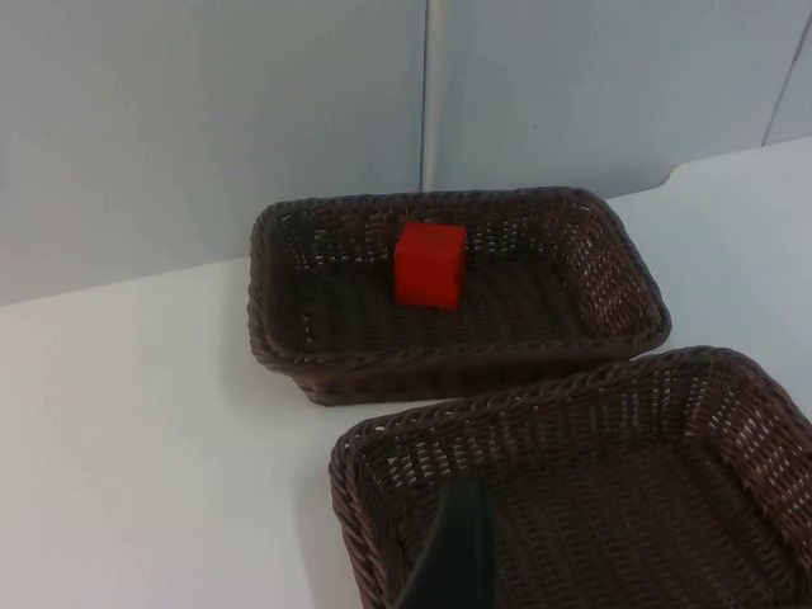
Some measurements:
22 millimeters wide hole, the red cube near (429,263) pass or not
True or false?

false

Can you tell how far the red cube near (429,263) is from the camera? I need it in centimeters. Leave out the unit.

59

